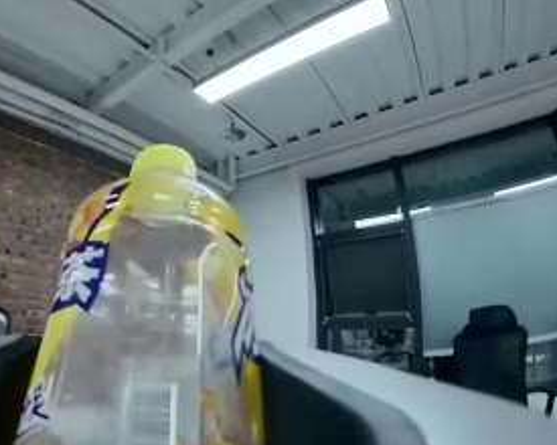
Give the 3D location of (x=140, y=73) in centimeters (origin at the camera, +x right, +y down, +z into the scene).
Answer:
(-85.1, -100.5, 173.7)

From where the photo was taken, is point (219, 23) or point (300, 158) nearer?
point (219, 23)

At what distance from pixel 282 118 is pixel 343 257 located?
1545 mm

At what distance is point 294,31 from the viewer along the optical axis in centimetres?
149.7

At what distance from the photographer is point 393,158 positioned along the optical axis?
131.75 inches

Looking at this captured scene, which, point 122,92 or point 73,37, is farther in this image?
point 122,92

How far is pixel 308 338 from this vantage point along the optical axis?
3041 mm

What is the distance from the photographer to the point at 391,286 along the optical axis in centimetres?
311.7

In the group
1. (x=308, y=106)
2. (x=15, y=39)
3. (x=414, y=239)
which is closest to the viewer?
(x=15, y=39)

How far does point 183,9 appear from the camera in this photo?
5.089 feet

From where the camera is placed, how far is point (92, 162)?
2260 mm

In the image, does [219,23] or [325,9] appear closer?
[219,23]

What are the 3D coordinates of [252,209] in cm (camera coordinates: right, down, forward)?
(-29.2, -14.8, 357.3)

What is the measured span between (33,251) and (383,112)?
3294 millimetres

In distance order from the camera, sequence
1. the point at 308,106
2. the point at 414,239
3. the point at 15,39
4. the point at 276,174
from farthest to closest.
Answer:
1. the point at 276,174
2. the point at 414,239
3. the point at 308,106
4. the point at 15,39

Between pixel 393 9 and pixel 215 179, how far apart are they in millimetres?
2179

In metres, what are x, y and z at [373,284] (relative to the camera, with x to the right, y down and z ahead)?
(0.947, 0.599, 3.196)

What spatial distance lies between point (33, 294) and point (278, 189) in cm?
265.6

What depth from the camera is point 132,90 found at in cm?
186.8

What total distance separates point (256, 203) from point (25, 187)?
2.448 meters

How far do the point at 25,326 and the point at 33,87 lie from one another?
67.06 inches

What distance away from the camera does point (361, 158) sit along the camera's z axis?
327.5cm

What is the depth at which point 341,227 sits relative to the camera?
11.488ft
